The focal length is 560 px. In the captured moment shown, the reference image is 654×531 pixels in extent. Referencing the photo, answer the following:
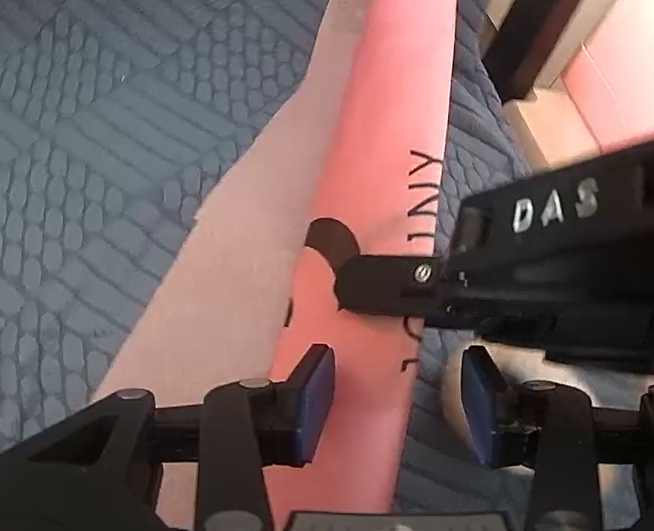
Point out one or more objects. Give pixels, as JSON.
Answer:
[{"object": "pink shopping bag", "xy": [393, 163]}]

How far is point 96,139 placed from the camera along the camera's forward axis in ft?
0.81

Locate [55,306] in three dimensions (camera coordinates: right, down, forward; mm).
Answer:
(-106, 16, 202)

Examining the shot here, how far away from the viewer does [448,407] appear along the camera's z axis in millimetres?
224

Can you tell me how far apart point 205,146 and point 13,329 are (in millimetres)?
122

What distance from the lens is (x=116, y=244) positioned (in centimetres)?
22.4

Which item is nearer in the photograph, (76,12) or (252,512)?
(252,512)

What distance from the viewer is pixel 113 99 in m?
0.26

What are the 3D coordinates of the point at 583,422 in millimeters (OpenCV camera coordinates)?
(42, 26, 84)

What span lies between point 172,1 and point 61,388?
0.620 ft

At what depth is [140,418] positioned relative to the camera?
0.296 feet

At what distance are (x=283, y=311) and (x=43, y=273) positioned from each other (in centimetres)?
10.0

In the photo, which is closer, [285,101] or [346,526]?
[346,526]

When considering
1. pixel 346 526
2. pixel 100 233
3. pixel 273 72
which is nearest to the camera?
pixel 346 526

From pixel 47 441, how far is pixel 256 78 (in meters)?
0.24

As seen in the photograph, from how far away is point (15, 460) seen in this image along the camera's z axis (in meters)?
0.07

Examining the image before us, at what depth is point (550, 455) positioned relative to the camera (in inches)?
2.97

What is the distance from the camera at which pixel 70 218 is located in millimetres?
223
